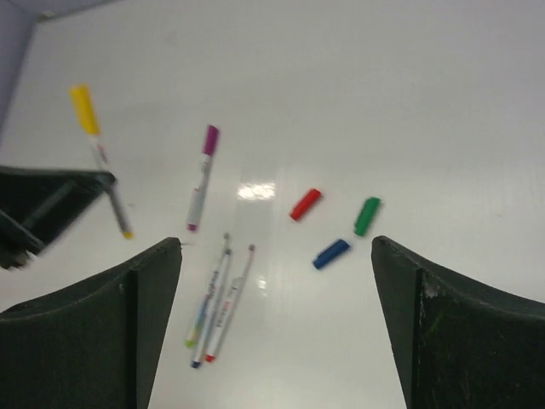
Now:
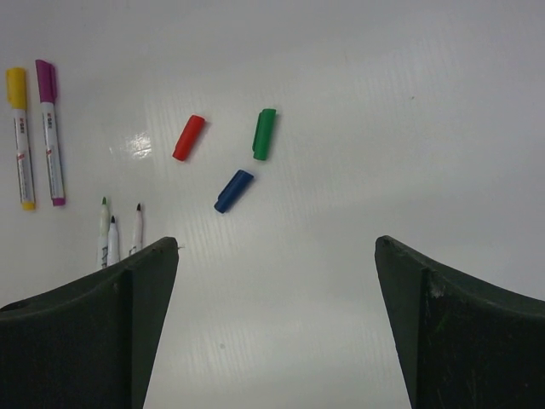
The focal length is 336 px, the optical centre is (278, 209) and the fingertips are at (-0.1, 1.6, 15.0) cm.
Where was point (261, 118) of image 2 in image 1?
[367, 203]
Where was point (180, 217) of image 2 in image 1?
[281, 263]
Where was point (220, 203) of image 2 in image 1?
[318, 261]
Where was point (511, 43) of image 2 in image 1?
out of view
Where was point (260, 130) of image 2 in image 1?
[364, 212]
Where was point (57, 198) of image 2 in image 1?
[191, 224]
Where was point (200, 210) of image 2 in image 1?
[300, 261]
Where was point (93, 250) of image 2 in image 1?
[206, 272]
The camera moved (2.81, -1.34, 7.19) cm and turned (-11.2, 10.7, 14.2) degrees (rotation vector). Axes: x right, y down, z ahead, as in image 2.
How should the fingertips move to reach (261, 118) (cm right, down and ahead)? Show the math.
Match in image 1: (367, 203)
Lens distortion: small
Corrected for the turn = (367, 203) rotated by (11.2, -10.7, -14.2) degrees = (292, 124)
Parallax in x = 292 − 261 = 31 px
Pixels from centre = 292 − 278 = 14 px
Depth = (focal length × move right − pixels from centre × move ahead) ÷ parallax = (336 × 2.81 − 14 × 7.19) ÷ 31 = (944.16 − 100.66) ÷ 31 = 843.5 ÷ 31 = 27.2 cm
Right of the camera = (x − centre x) × depth ÷ focal length = (261 − 278) × 27.2 ÷ 336 = -1.4 cm
Down from the camera = (y − centre y) × depth ÷ focal length = (118 − 209) × 27.2 ÷ 336 = -7.4 cm
From the fingertips = (right, down, depth) − fingertips = (-1.4, -7.4, 27.2) − (-0.1, 1.6, 15.0) = (-1.3, -9.0, 12.2) cm
Between the fingers? no
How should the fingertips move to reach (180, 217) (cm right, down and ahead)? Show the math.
Match in image 1: (281, 263)
Lens distortion: small
Corrected for the turn = (281, 263) rotated by (11.2, -10.7, -14.2) degrees = (224, 203)
Parallax in x = 224 − 180 = 44 px
Pixels from centre = 224 − 278 = -54 px
Depth = (focal length × move right − pixels from centre × move ahead) ÷ parallax = (336 × 2.81 − (-54) × 7.19) ÷ 44 = (944.16 − (-388.26)) ÷ 44 = 1332.42 ÷ 44 = 30.3 cm
Right of the camera = (x − centre x) × depth ÷ focal length = (180 − 278) × 30.3 ÷ 336 = -8.8 cm
Down from the camera = (y − centre y) × depth ÷ focal length = (217 − 209) × 30.3 ÷ 336 = 0.7 cm
From the fingertips = (right, down, depth) − fingertips = (-8.8, 0.7, 30.3) − (-0.1, 1.6, 15.0) = (-8.7, -0.9, 15.3) cm
Between the fingers? no
